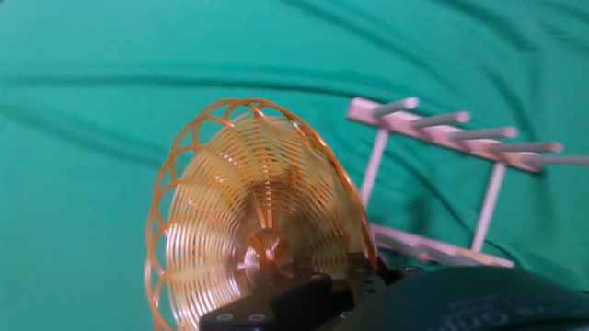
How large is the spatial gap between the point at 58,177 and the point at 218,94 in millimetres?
164

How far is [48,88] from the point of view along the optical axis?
1.234 feet

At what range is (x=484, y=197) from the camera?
1.457 feet

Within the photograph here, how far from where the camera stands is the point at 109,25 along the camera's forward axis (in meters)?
0.382

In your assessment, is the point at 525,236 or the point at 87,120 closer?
the point at 87,120

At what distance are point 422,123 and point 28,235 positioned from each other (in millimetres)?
375

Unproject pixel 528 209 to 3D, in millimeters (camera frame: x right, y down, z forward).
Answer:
(245, 45, 449)

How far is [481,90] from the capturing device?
0.438m

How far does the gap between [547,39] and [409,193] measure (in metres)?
0.218

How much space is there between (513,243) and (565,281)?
0.078 m

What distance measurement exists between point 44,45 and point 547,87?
0.497 m

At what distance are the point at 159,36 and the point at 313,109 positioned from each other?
160 millimetres

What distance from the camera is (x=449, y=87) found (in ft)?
1.421

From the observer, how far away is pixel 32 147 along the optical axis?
1.234ft

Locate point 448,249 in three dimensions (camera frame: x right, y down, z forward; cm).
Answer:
(15.2, 8.5, 42.9)

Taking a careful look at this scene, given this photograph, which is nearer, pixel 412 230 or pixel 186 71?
pixel 186 71

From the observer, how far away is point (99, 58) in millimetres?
382

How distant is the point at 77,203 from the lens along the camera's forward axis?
1.259 feet

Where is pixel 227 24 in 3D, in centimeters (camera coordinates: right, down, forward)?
(-6.9, -13.6, 39.7)

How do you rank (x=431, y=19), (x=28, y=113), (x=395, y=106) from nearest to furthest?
(x=395, y=106) → (x=28, y=113) → (x=431, y=19)

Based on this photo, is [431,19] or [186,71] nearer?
[186,71]

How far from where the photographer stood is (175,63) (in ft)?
1.286

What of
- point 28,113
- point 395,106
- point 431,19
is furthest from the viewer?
point 431,19
